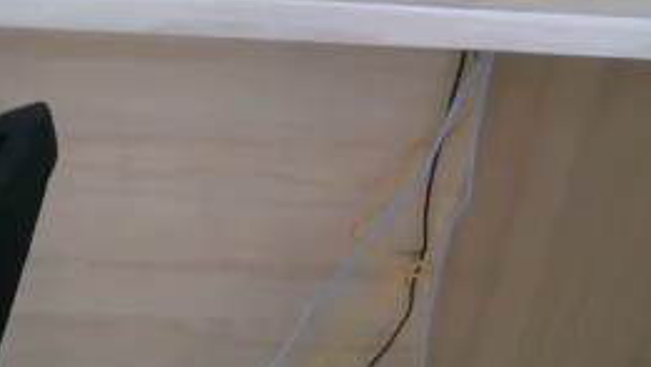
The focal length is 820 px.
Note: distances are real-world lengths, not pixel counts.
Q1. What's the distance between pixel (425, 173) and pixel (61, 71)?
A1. 406mm

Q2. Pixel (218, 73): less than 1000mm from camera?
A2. Yes

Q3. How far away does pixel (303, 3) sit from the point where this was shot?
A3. 321mm

